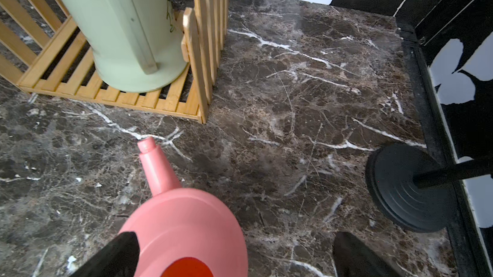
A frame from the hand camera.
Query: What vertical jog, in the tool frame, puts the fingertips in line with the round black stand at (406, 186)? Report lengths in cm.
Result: down 10.1 cm
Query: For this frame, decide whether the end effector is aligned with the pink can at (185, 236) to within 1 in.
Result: no
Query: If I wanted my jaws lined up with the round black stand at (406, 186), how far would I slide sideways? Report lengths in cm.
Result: right 23.0 cm
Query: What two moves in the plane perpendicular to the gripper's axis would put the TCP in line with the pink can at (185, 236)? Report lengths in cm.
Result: left 3.5 cm, down 4.1 cm
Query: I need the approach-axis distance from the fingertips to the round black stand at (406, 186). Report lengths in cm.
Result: 14.6 cm
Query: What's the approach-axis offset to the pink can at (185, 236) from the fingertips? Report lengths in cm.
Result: 3.2 cm
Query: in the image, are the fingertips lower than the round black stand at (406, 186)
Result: yes
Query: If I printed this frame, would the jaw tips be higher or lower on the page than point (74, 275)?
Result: higher
